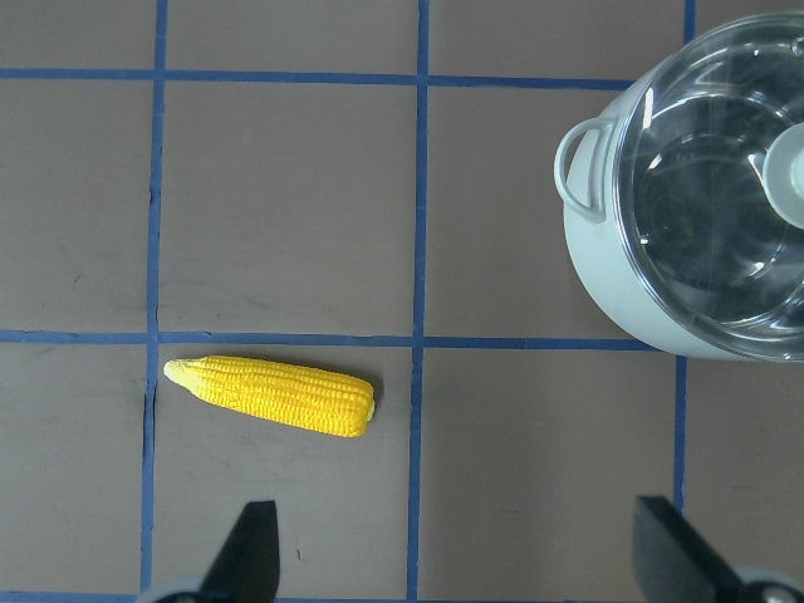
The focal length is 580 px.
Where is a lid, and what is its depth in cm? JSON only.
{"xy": [710, 150], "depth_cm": 47.6}
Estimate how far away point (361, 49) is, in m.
0.53
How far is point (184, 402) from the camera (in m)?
0.53
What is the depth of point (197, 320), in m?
0.53
